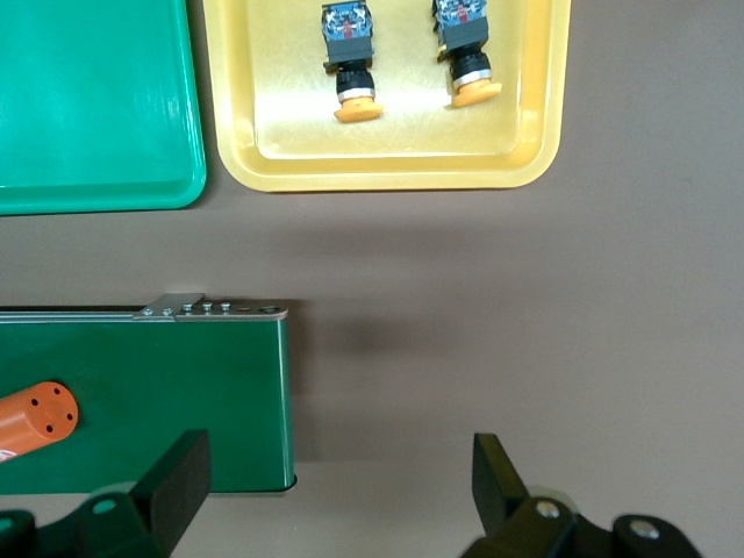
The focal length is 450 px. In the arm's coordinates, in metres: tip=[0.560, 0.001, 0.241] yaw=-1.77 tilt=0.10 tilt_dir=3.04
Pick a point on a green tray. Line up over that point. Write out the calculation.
Green tray: pixel (101, 133)
Spot straight below the gripper: (357, 289)
Error right in the picture ~ -0.208 m
Error up in the picture ~ 0.137 m
Picture right, in the arm's axes = (cos(yaw), sin(yaw)) = (cos(-1.77), sin(-1.77)) = (-0.198, -0.980)
Picture up, in the arm's axes = (-sin(yaw), cos(yaw)) = (0.980, -0.198)
Move = error right * picture right + error up * picture up = -0.208 * (-0.198, -0.980) + 0.137 * (0.980, -0.198) = (0.175, 0.177) m
New position = tip + move = (0.560, 0.001) + (0.175, 0.177) = (0.735, 0.178) m
Distance to move = sqrt(0.175**2 + 0.177**2) = 0.249 m
Lined up already (within 0.02 m)? 0.249 >= 0.02, so no
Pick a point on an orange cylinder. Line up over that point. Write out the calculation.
Orange cylinder: pixel (37, 415)
Spot straight below the gripper: (357, 289)
Error right in the picture ~ -0.236 m
Error up in the picture ~ -0.071 m
Picture right, in the arm's axes = (cos(yaw), sin(yaw)) = (cos(-1.77), sin(-1.77)) = (-0.198, -0.980)
Picture up, in the arm's axes = (-sin(yaw), cos(yaw)) = (0.980, -0.198)
Move = error right * picture right + error up * picture up = -0.236 * (-0.198, -0.980) + (-0.071) * (0.980, -0.198) = (-0.023, 0.245) m
New position = tip + move = (0.560, 0.001) + (-0.023, 0.245) = (0.537, 0.246) m
Distance to move = sqrt((-0.023)**2 + 0.245**2) = 0.246 m
Lined up already (within 0.02 m)? 0.246 >= 0.02, so no
